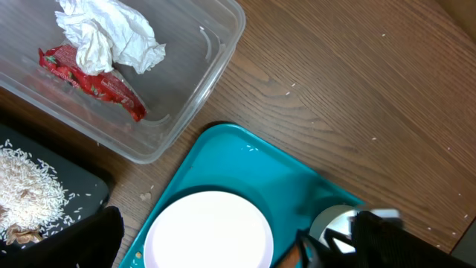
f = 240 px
**In which horizontal direction in the image should the gripper be moved to line up with the red wrapper near 103,85? Return JSON.**
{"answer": "left"}

**Imagine sliding the tissue near 108,30 to where the tray near 233,164 is: how far left/right, up/down and forward/back does it go, by the camera's axes? (Unit: millimeters) Positive means right and up and forward. Return JSON.**
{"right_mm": 141, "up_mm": -162, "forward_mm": 87}

**with the red wrapper near 103,85 as reference, is the tissue near 108,30 up or down in the image
Return JSON.**
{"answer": "up"}

